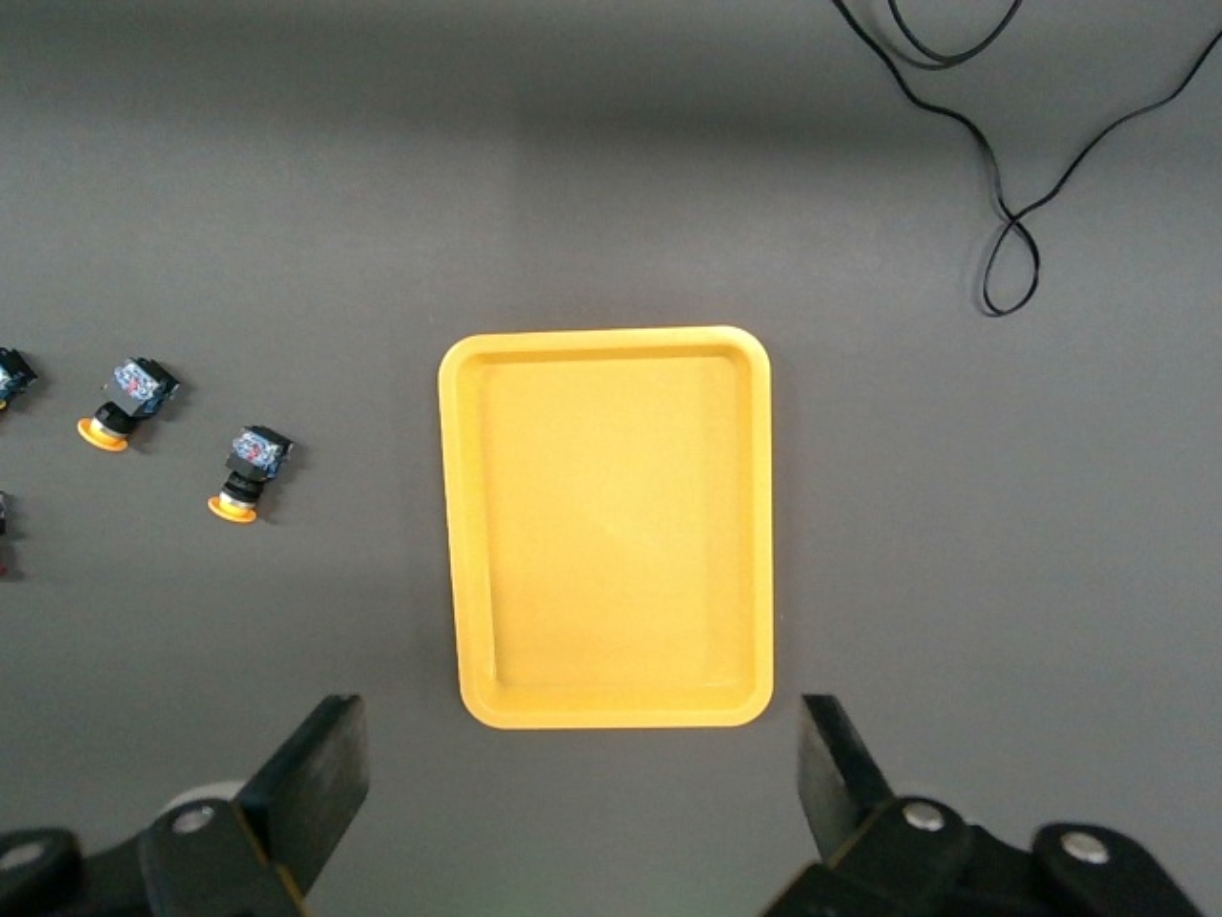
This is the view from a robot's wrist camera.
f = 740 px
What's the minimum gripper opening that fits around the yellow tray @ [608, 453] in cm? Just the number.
26
